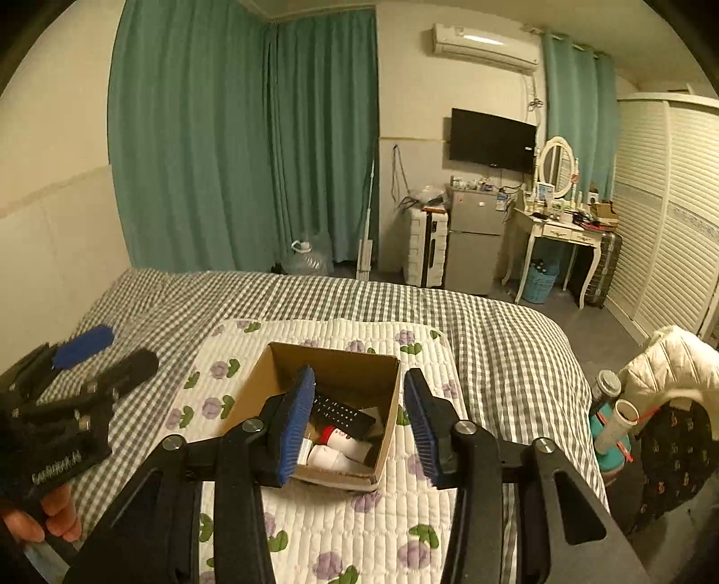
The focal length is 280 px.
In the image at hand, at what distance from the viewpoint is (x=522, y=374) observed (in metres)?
0.42

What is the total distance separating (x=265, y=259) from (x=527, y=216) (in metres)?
2.10

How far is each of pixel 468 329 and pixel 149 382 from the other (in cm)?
68.3

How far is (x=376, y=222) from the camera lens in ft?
7.44

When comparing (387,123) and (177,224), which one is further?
(387,123)

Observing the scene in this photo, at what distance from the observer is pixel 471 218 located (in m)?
1.77

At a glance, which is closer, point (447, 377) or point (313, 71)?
point (447, 377)

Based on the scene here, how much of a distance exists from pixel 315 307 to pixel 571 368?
61.1 cm

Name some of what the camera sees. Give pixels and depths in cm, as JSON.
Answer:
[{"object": "remote", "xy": [344, 411], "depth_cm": 41.3}, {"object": "mat", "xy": [324, 530], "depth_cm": 28.5}]

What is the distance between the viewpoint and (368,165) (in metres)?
2.11

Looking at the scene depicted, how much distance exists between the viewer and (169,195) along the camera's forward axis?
1.09 meters

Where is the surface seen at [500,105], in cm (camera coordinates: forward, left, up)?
(157.4, -112.3, 156.0)

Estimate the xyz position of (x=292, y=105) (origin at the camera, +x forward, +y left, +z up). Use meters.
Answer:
(1.863, 0.558, 1.657)

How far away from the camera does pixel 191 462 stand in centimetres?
6.2

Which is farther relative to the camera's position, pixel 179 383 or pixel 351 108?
pixel 351 108

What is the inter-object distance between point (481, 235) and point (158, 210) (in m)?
2.02

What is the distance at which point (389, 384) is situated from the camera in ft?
1.45

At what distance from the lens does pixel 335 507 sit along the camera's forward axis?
1.041 ft
